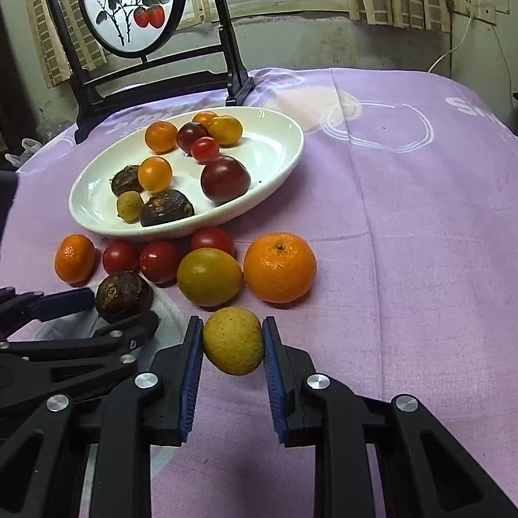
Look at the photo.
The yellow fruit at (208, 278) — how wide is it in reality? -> about 3.9 centimeters
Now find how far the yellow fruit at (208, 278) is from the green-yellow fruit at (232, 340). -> about 7.1 centimeters
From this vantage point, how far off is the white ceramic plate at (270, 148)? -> about 31.0 centimeters
